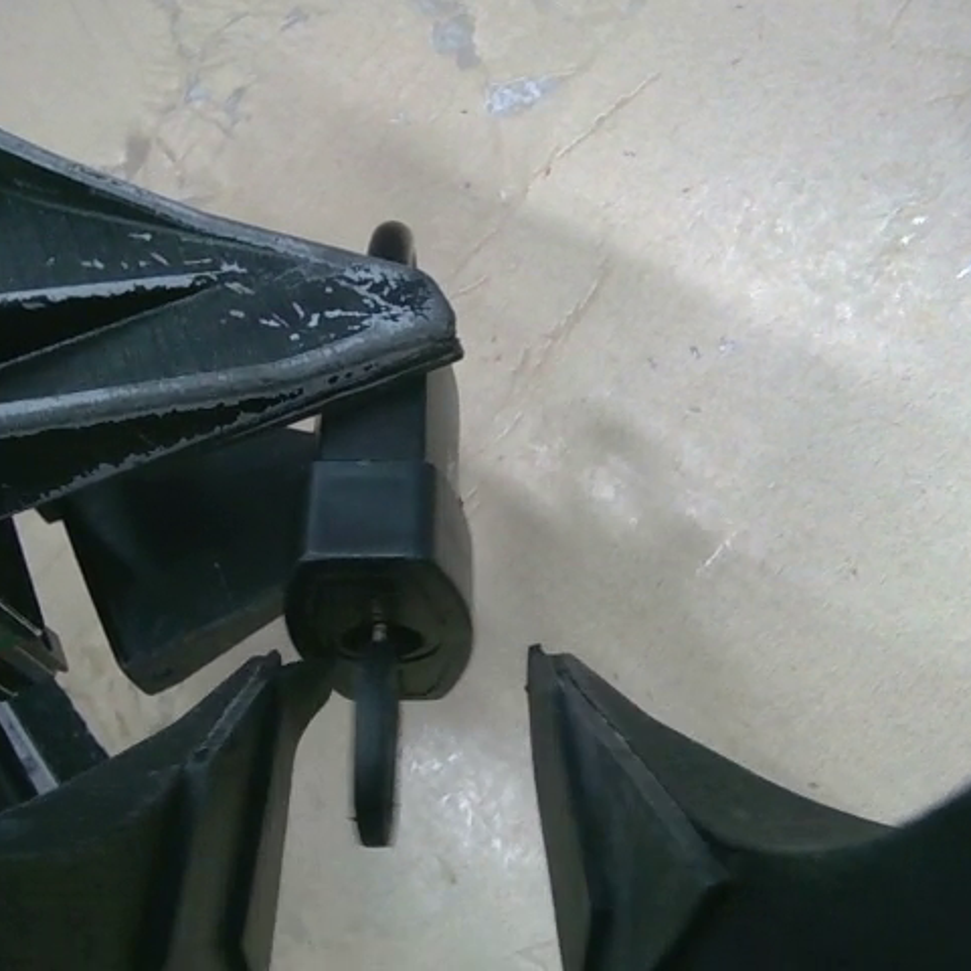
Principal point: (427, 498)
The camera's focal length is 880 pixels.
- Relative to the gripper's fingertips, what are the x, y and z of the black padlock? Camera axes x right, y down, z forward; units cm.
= (-0.5, -1.2, -2.1)
